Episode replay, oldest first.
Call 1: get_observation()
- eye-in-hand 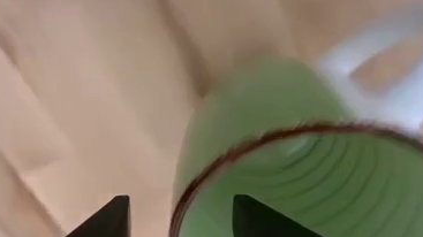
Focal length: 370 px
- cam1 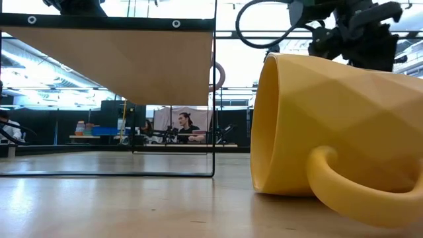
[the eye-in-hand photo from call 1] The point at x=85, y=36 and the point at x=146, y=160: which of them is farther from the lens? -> the point at x=146, y=160
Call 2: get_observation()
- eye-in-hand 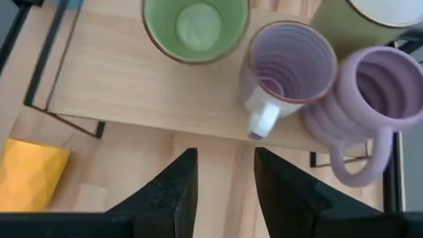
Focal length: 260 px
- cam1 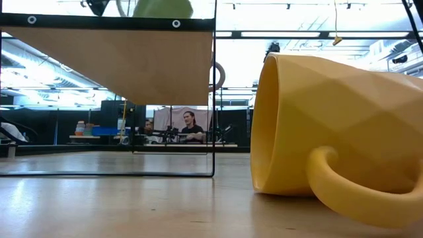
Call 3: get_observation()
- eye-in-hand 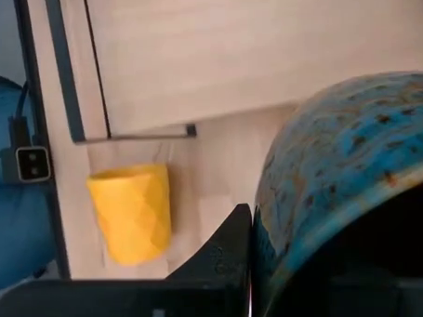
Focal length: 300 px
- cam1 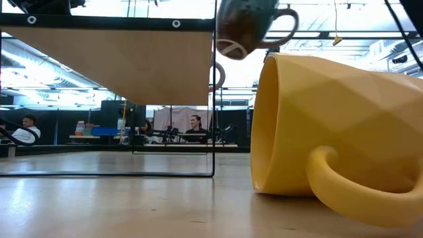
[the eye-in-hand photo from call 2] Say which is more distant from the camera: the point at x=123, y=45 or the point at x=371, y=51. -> The point at x=123, y=45 sits farther back.
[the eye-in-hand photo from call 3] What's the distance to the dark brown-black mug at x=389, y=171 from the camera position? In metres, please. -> 0.054 m, roughly.
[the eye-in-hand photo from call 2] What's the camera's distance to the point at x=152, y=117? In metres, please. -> The depth is 0.315 m.
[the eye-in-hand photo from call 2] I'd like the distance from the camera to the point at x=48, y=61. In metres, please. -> Roughly 0.296 m.
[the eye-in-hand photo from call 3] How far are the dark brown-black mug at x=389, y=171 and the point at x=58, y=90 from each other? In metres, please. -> Straight line: 0.443 m.
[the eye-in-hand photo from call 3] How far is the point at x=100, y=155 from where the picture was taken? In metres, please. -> The depth is 0.408 m.
